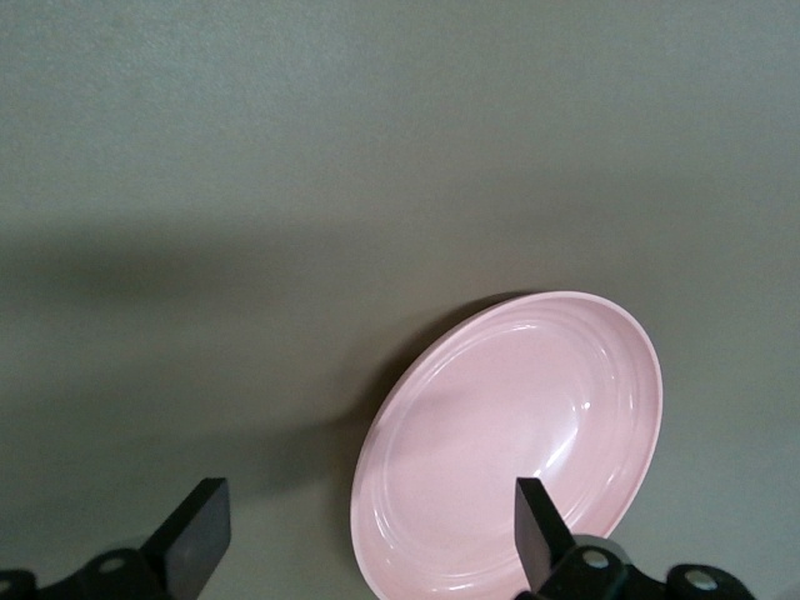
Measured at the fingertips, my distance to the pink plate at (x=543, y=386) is 6 inches.
